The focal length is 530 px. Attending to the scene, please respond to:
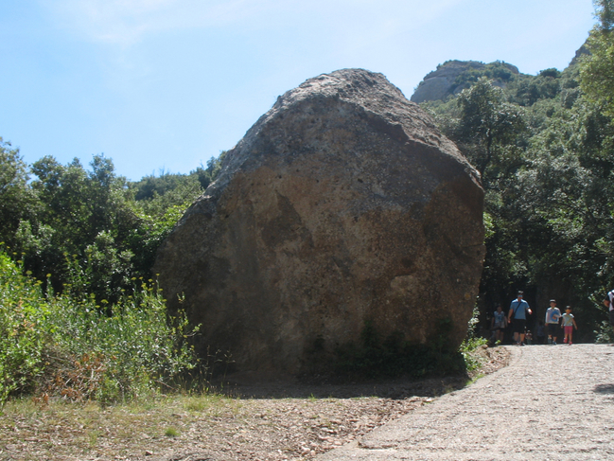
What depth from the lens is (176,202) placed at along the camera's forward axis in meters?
23.7

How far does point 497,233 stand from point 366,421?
19.0 meters

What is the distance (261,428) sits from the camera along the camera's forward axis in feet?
16.8

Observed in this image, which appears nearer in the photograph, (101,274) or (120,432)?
(120,432)

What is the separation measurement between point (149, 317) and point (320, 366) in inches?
101

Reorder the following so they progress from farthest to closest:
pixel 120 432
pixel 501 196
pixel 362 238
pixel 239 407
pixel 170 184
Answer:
pixel 170 184 → pixel 501 196 → pixel 362 238 → pixel 239 407 → pixel 120 432

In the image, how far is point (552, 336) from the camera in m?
14.9

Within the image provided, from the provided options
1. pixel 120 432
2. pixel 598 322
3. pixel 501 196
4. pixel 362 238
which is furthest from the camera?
pixel 501 196

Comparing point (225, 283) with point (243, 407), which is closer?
point (243, 407)

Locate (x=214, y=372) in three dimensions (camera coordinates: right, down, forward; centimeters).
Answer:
(-141, 217, 812)

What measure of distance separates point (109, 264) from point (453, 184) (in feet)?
26.4

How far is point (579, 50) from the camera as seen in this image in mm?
75544

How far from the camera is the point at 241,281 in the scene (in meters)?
8.29

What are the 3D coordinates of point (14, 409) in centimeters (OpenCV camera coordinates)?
(-273, 167, 501)

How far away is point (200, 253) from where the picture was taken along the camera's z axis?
335 inches

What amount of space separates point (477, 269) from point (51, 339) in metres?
5.97

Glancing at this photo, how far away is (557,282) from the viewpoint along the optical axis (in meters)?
23.2

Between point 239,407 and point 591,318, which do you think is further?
point 591,318

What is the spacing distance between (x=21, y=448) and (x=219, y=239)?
183 inches

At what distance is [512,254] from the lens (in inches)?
910

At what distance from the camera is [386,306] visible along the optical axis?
7.78 metres

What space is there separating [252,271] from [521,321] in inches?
356

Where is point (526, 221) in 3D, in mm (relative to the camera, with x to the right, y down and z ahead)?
(9677, -417, 23068)
